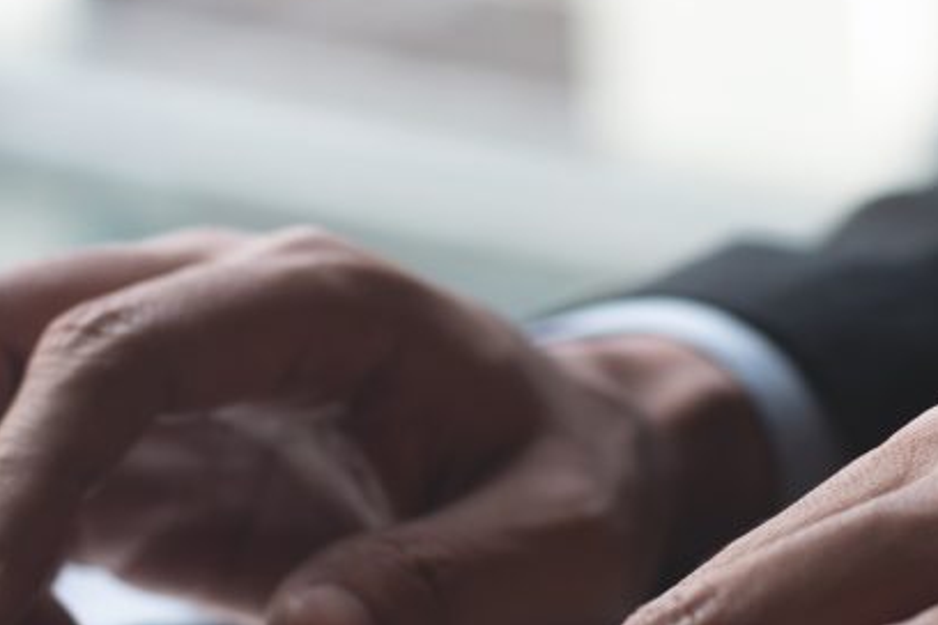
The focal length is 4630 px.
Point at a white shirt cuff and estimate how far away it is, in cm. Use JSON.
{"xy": [732, 355], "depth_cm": 98.6}
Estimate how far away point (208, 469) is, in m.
0.926
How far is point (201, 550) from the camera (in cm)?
93.1
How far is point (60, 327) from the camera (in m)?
0.862
